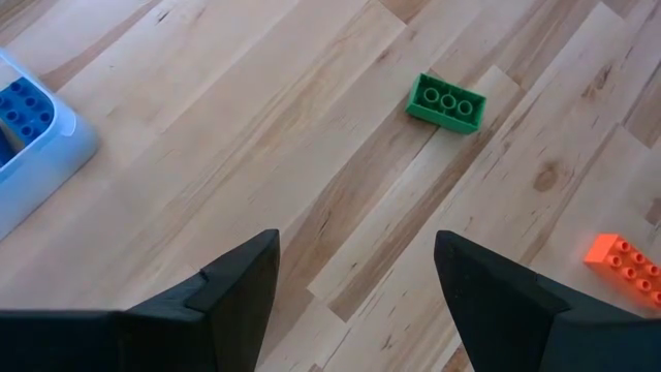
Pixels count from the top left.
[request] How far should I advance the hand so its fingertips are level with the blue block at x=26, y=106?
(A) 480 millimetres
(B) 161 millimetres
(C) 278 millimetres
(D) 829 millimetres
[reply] (B)
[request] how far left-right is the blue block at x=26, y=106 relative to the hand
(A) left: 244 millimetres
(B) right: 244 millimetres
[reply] (A)
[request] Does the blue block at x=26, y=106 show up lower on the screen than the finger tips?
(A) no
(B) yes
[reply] (A)
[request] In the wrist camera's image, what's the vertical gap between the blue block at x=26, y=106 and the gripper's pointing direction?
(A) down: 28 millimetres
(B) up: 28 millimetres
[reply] (B)
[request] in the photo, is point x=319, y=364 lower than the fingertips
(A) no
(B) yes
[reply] (B)
